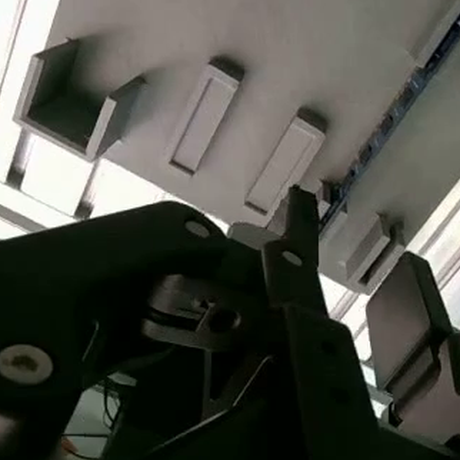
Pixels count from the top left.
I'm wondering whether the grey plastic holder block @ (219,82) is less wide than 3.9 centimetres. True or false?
True.

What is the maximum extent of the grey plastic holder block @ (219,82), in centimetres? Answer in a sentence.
The true length of the grey plastic holder block @ (219,82), not its pixel size, is 5.7 centimetres.

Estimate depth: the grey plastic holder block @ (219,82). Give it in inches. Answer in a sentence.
The range from the camera to the grey plastic holder block @ (219,82) is 10.3 inches.

